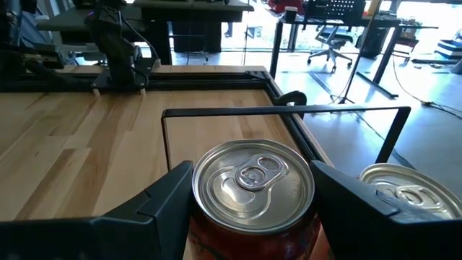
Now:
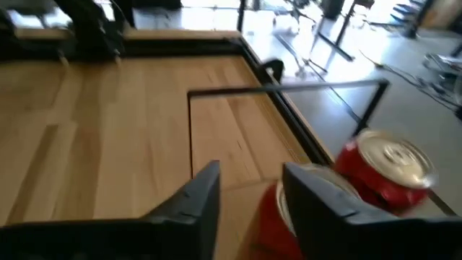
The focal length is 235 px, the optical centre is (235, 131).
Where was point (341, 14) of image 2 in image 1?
[381, 53]
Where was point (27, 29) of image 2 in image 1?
[77, 67]
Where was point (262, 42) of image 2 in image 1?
[295, 81]
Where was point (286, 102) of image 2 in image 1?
[305, 135]
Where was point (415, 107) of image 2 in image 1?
out of view
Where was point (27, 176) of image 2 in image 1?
[32, 196]
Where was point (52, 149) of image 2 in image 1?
[62, 171]
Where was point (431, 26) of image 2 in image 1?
out of view
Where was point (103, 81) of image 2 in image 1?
[126, 110]
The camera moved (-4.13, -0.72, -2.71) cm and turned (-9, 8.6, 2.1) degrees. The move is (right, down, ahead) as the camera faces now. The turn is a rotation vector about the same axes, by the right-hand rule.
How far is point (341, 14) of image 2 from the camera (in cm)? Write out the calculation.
Match in image 1: (381, 53)
Lens distortion: small
Corrected for the turn = (381, 53) rotated by (9, -8.6, -2.1) degrees = (340, 13)
Parallax in x = 340 − 341 = -1 px, too small to triangulate
Estimated depth ≈ 350.2 cm
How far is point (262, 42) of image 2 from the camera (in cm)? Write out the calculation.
Match in image 1: (295, 81)
Lens distortion: small
Corrected for the turn = (295, 81) rotated by (9, -8.6, -2.1) degrees = (258, 41)
Parallax in x = 258 − 262 = -4 px, too small to triangulate
Estimated depth ≈ 292.6 cm
